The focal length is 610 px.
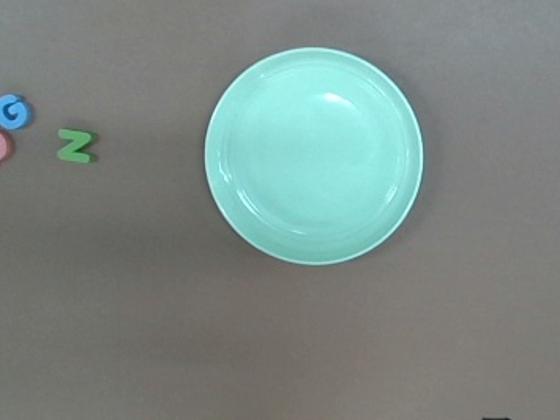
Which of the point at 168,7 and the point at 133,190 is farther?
the point at 133,190

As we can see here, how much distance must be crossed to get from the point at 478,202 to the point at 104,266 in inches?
14.78

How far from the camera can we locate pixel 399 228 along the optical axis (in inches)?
23.00

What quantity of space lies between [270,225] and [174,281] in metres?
0.118

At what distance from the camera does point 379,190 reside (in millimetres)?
572

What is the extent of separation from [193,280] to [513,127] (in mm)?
345

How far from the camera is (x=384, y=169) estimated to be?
568 mm

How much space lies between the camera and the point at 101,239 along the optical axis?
2.059 feet

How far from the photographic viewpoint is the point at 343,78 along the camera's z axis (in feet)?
1.819

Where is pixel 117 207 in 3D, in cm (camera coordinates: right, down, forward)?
(-15.8, -0.2, 61.7)

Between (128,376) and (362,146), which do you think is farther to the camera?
(128,376)

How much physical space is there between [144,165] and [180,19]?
14.1 cm

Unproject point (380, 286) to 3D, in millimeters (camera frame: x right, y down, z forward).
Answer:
(100, 76, 600)

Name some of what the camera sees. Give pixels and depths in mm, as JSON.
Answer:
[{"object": "pale green plate", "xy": [314, 155], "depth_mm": 576}]

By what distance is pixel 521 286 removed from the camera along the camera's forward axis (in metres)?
0.581

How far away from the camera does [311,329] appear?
62.0 centimetres

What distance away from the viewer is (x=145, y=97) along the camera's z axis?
58.8 centimetres

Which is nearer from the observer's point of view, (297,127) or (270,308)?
(297,127)
